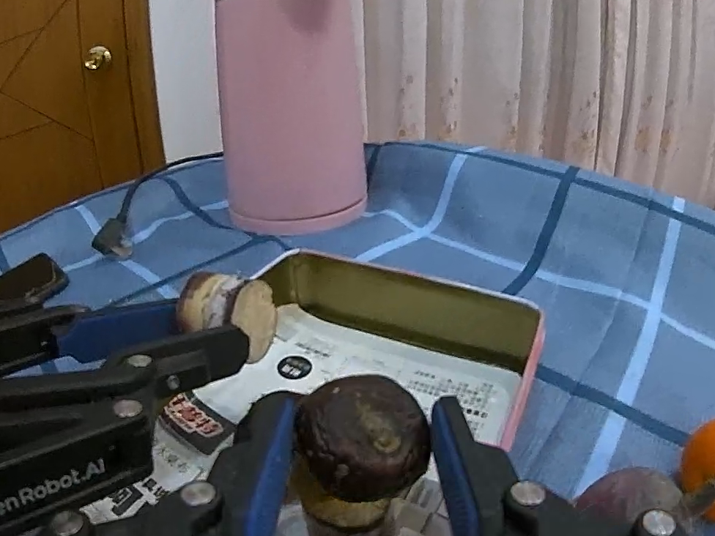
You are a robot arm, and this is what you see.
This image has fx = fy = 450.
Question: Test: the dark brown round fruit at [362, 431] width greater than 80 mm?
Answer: no

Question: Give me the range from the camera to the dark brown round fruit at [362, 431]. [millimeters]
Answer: 114 mm

